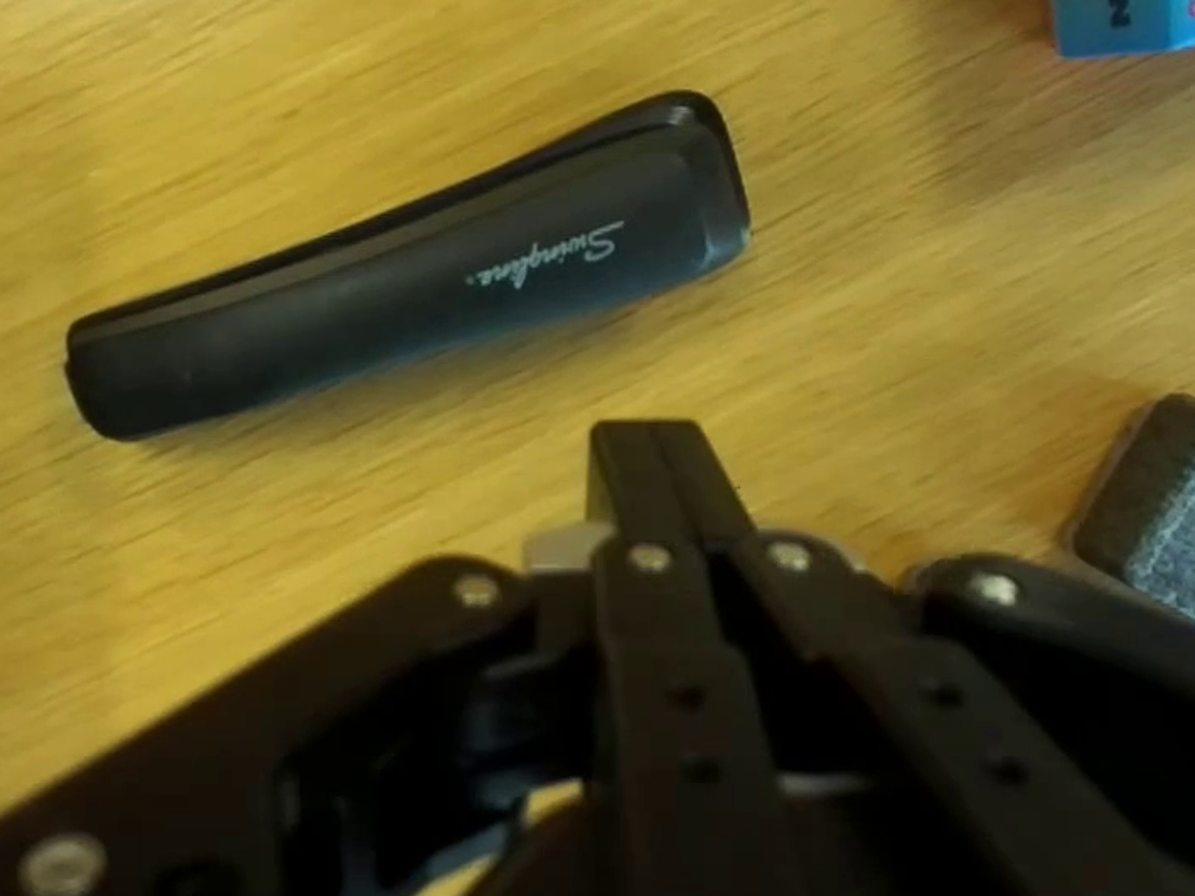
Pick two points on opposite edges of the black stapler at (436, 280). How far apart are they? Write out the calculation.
Physical size ≈ 16.1 cm
Endpoints: (84, 417), (736, 164)
Size in the image = √((736 - 84)² + (417 - 164)²) = 699 px
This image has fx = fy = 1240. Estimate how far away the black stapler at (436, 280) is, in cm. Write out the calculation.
Distance from the camera = focal length × physical size / size in the image = 1240 × 16.1 / 699 = 28.6 cm
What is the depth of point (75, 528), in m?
0.328
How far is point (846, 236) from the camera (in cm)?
31.9
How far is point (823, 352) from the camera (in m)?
0.325
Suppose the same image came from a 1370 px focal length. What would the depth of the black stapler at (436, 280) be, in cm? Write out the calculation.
Distance from the camera = focal length × physical size / size in the image = 1370 × 16.1 / 699 = 31.6 cm
